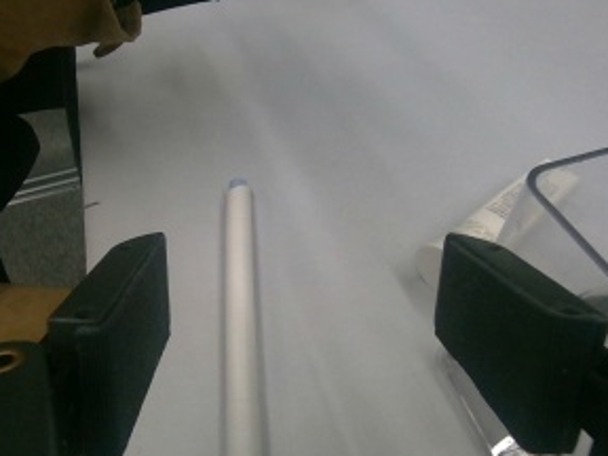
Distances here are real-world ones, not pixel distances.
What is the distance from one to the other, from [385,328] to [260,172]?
4.47 inches

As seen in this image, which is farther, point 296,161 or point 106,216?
point 296,161

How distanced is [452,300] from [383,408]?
98 millimetres

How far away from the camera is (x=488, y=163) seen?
0.265m

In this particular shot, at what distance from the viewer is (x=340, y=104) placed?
30.0 centimetres

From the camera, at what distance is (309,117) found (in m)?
0.292

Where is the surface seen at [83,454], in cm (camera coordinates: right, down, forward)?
(-3.4, 3.5, 6.6)

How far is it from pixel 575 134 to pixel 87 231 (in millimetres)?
281

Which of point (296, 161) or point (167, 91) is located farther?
point (167, 91)

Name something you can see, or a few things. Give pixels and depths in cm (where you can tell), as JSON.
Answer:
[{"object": "long white pen", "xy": [245, 330], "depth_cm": 19.0}, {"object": "short white tube", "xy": [507, 218]}]

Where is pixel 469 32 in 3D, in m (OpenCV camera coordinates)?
(0.121, -0.144, 0.353)

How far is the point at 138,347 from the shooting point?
7.7cm

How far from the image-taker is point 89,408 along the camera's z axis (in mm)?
65

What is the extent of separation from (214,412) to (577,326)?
0.142 metres

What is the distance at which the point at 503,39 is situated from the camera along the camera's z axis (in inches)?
13.71

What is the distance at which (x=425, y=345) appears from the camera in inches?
7.77

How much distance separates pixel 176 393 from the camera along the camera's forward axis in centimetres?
18.2

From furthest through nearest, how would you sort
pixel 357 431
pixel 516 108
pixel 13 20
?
pixel 516 108 → pixel 13 20 → pixel 357 431
